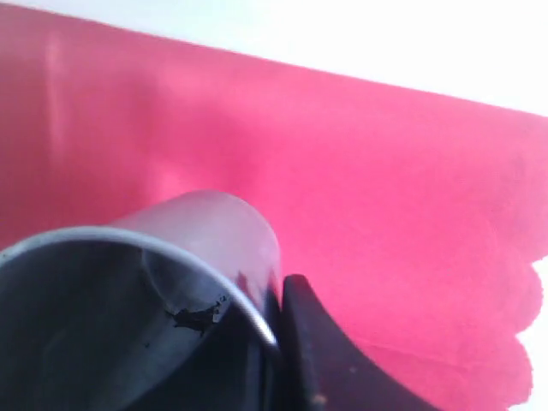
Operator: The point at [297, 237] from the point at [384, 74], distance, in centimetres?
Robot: I get 8.6 centimetres.
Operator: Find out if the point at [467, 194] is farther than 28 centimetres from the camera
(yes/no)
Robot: No.
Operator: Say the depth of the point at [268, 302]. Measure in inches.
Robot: It's 3.9 inches away.
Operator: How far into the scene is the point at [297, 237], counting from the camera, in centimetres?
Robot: Estimated at 19.9 centimetres.
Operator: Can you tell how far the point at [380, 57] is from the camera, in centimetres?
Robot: 19.6 centimetres, roughly.
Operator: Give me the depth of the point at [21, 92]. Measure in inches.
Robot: That's 7.7 inches.
